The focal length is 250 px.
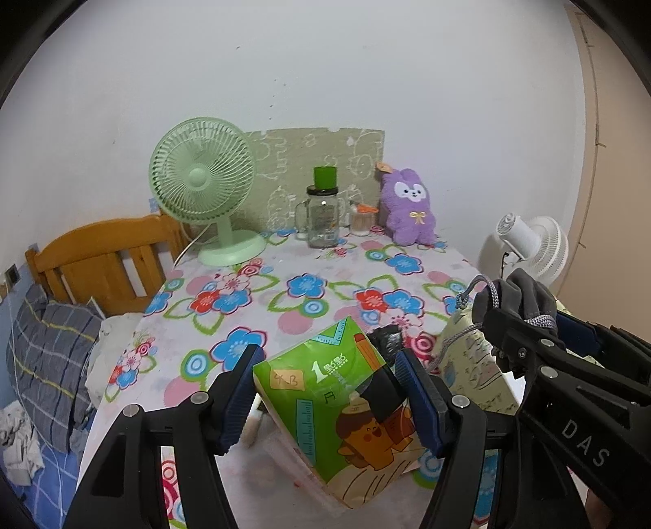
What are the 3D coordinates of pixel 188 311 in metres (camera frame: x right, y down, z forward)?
(-0.247, 0.047, 0.394)

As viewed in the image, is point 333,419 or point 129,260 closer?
point 333,419

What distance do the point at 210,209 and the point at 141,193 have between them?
370 millimetres

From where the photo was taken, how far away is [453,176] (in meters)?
0.67

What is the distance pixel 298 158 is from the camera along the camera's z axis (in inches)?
23.40

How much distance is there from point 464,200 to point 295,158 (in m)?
0.55

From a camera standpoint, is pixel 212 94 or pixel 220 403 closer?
pixel 220 403

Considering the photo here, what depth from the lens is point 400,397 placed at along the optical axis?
89mm

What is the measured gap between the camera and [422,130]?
0.58m

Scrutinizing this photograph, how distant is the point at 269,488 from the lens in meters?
0.17

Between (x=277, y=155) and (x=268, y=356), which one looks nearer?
(x=268, y=356)

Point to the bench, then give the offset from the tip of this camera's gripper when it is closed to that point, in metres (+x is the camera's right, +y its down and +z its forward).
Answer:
[285, 301], offset (-0.072, -0.006, 0.291)

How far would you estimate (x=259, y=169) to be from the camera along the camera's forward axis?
0.59 meters

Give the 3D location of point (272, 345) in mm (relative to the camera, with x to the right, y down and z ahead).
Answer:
(-77, 85, 336)

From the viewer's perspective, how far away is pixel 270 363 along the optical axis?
9.8cm

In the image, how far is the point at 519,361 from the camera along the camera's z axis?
0.09m

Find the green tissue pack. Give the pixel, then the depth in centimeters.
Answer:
(338, 403), 8.9 centimeters

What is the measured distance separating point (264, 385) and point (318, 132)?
2.100ft

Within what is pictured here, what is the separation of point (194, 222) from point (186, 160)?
0.447 ft
